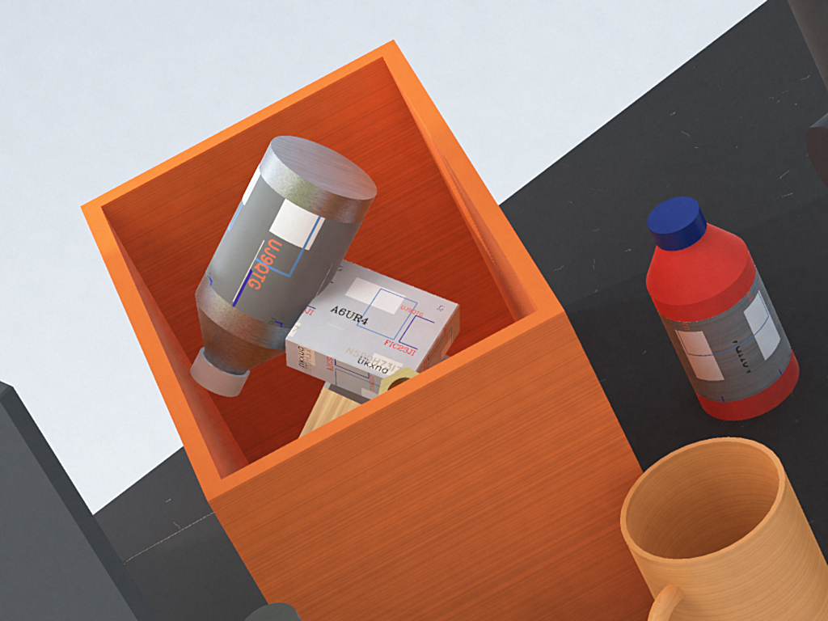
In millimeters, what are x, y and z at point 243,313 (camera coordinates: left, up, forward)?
(91, -2, 1909)

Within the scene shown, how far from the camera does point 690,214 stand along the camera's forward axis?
193.4 centimetres

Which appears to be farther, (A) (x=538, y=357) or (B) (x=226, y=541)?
(B) (x=226, y=541)

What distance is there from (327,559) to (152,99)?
7.772 feet

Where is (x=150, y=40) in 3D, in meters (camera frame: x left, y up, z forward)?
(0.312, 0.321, 4.226)

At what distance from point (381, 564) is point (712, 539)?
179 millimetres

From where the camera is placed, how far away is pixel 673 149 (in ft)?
7.241

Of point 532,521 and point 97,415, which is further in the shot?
point 97,415

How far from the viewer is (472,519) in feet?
5.951

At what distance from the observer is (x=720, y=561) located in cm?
175.6

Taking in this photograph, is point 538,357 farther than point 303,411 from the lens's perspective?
No

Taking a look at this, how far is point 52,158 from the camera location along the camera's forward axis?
4116 millimetres

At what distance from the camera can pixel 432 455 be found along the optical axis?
178.5cm

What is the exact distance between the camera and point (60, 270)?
3.936m

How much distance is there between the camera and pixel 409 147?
6.673 feet

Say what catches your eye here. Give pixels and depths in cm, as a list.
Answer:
- bottle (276, 257): 189.5 cm

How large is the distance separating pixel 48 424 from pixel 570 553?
6.372 feet

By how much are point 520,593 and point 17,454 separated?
0.466m
